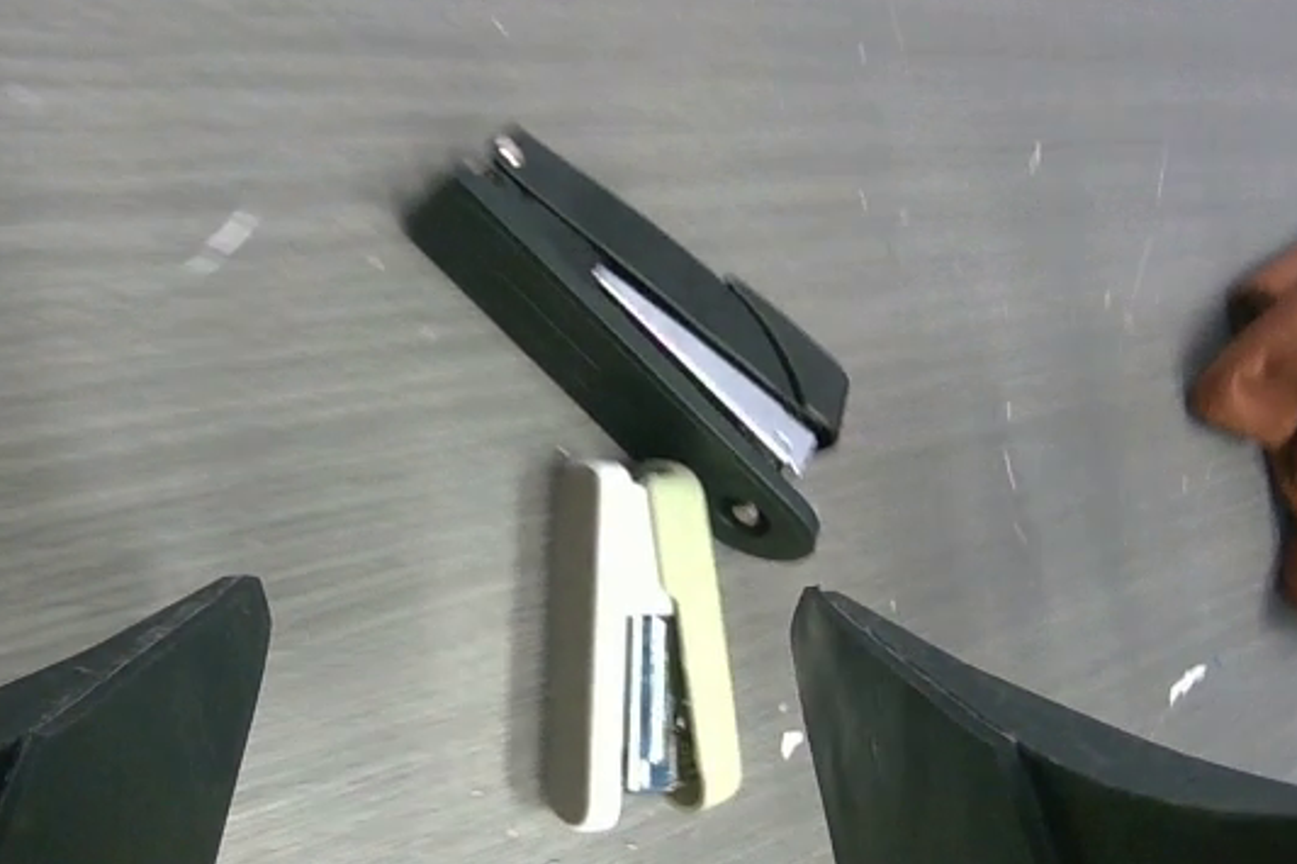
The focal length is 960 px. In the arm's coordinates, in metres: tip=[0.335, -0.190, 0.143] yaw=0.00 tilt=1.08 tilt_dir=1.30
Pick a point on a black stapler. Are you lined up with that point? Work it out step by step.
Black stapler: at (672, 354)
Going straight down, the gripper lands at: (325, 606)
Error right in the picture ≈ 0.095 m
Error up in the picture ≈ 0.076 m
Picture right, in the arm's axes = (cos(yaw), sin(yaw)) = (cos(0.00), sin(0.00)) = (1.000, 0.000)
Picture up, in the arm's axes = (-sin(yaw), cos(yaw)) = (0.000, 1.000)
Move = error right × picture right + error up × picture up = 0.095 × (1.000, 0.000) + 0.076 × (0.000, 1.000) = (0.095, 0.076) m
New position = tip + move = (0.335, -0.190) + (0.095, 0.076) = (0.430, -0.114) m
Length of the move = √(0.095² + 0.076²) = 0.122 m
Lined up (within 0.02 m)? 0.122 ≥ 0.02, so no
